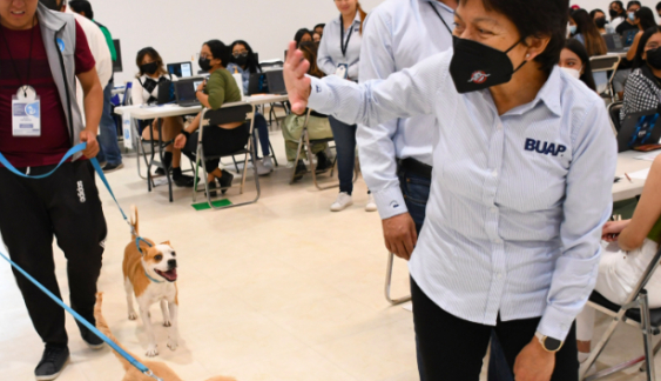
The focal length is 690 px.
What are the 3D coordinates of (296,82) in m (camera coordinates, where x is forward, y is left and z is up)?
(1.41, 0.07, 0.22)

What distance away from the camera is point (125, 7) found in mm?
10545

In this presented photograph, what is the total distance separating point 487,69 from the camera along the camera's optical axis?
128 cm

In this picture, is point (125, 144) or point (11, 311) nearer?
point (11, 311)

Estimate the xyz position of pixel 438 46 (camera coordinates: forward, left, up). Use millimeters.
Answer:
(2147, -332, 444)

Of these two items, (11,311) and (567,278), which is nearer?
(567,278)

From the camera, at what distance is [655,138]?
349cm

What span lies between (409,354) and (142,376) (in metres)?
1.30

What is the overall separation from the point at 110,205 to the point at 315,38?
15.5ft

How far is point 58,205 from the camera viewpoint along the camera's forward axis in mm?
2787

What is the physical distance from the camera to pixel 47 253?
285 centimetres

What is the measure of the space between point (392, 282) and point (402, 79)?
247 cm

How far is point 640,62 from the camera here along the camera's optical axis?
18.1 ft

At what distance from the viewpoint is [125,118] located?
7736 mm

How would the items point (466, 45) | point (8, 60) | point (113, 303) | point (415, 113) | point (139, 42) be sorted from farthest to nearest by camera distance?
point (139, 42)
point (113, 303)
point (8, 60)
point (415, 113)
point (466, 45)

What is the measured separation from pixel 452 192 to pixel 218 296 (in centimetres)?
259

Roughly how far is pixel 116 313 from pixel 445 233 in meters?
2.69

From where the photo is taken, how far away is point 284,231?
4953 mm

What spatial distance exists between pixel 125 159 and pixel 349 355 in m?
5.90

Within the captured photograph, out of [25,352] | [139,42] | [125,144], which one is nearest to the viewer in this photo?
[25,352]

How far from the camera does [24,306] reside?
3.79 m

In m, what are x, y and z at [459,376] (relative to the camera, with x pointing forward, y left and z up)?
(1.47, -0.27, -0.39)

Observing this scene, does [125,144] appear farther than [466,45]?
Yes
